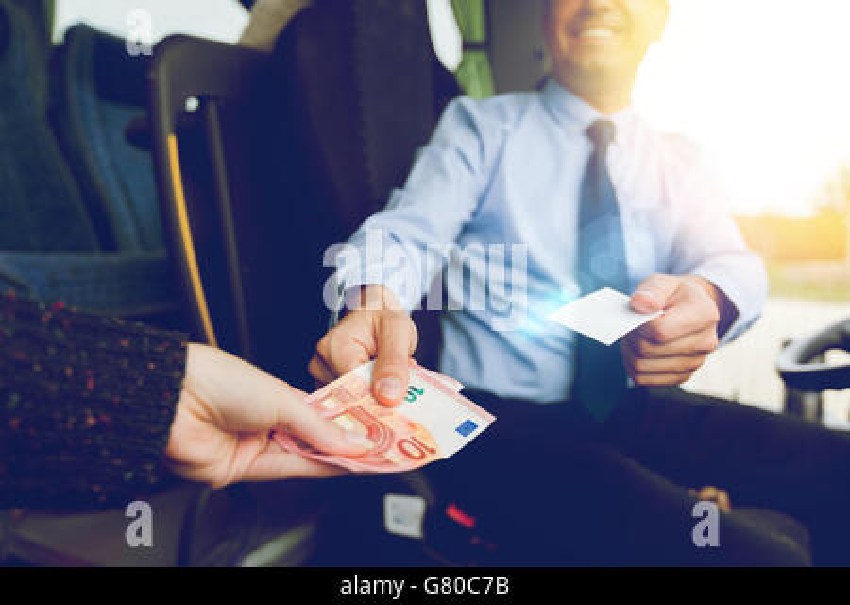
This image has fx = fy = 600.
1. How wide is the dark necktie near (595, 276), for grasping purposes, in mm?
My estimate is 67 mm.
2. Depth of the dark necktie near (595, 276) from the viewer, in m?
It's about 0.811 m away.
